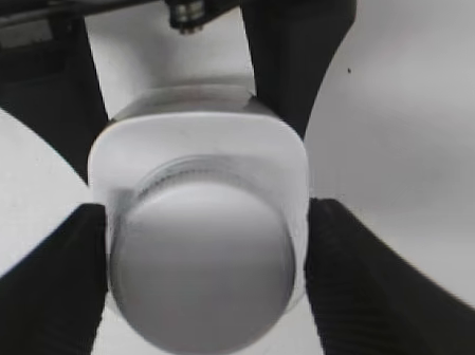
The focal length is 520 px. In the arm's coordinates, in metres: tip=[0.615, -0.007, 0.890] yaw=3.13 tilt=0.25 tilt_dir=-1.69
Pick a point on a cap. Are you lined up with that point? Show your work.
Cap: pixel (201, 268)
Going straight down, the gripper lands at: (209, 241)
Gap right in the image ≈ -0.002 m
Gap up in the image ≈ 0.000 m
Image right, in the arm's axes = (cos(yaw), sin(yaw)) = (cos(3.13), sin(3.13)) = (-1.000, 0.012)
Image up, in the arm's axes = (-sin(yaw), cos(yaw)) = (-0.012, -1.000)
Move = gap right × image right + gap up × image up = -0.002 × (-1.000, 0.012) + 0.000 × (-0.012, -1.000) = (0.002, 0.000) m
New position = tip + move = (0.615, -0.007) + (0.002, 0.000) = (0.617, -0.007) m
Distance to move = √(0.002² + 0.000²) = 0.002 m
Lined up (within 0.02 m)? 0.002 < 0.02, so yes
